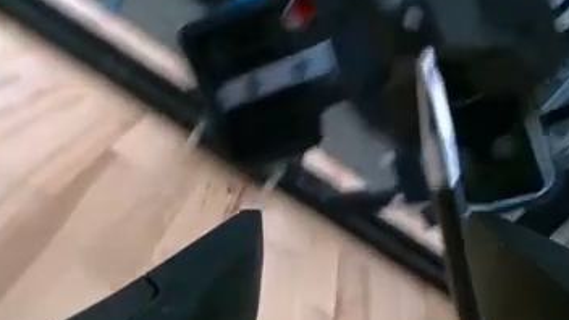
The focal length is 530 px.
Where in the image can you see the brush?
(437, 159)

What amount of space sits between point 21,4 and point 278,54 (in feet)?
1.811

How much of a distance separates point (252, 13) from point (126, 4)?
311.4 centimetres

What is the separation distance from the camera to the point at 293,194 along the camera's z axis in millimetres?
668

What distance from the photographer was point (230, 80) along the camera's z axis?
8.15 inches

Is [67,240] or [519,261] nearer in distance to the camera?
[519,261]

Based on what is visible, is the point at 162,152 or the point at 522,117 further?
the point at 162,152

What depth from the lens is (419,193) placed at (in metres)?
0.210

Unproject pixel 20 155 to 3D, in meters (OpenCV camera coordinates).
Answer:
(-0.224, -0.004, 0.459)

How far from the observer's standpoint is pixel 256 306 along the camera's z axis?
0.101m

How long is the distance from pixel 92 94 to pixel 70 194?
0.181m

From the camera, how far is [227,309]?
0.081m

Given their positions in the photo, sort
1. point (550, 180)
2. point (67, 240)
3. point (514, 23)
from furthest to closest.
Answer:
point (67, 240) > point (550, 180) > point (514, 23)

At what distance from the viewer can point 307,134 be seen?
0.681 feet

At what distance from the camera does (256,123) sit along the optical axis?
0.214 meters

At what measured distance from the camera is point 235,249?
0.287 ft

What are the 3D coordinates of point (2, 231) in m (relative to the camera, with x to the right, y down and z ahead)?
(-0.201, 0.051, 0.388)
